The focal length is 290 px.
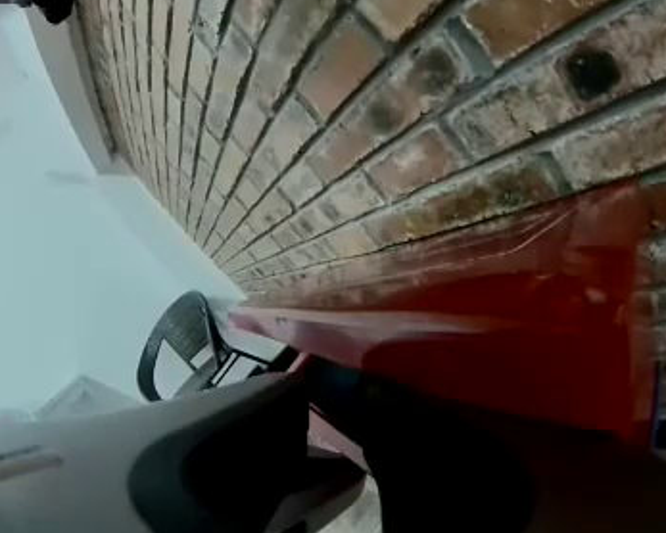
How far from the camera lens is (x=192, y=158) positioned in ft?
2.040

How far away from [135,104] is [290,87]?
636mm

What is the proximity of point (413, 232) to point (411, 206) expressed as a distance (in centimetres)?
4.1

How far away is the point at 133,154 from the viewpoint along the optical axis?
3.299ft

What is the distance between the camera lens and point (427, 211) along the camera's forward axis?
305 mm

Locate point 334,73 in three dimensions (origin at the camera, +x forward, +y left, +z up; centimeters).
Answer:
(24.3, -0.1, 18.6)

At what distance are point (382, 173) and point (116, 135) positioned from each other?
51.12 inches

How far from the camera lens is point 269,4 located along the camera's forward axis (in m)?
0.218

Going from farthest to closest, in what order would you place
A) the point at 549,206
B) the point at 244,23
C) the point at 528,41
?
the point at 244,23, the point at 549,206, the point at 528,41

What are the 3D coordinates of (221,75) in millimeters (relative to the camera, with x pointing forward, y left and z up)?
(341, 159, 265)

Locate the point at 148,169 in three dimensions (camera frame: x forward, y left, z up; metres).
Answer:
(0.987, 0.727, 0.366)

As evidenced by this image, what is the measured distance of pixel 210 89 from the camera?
382 mm

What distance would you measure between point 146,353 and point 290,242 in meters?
1.143

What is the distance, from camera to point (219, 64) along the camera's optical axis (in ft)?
1.070

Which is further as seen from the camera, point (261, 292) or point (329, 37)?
point (261, 292)

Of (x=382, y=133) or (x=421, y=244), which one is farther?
(x=421, y=244)

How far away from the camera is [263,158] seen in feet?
1.410

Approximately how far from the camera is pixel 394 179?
0.301m

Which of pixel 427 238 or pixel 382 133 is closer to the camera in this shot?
pixel 382 133

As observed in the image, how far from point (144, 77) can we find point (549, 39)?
706 mm

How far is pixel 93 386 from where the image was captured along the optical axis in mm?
1181

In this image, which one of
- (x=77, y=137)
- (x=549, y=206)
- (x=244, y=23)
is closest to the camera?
(x=549, y=206)

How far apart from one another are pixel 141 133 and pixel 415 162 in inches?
35.31
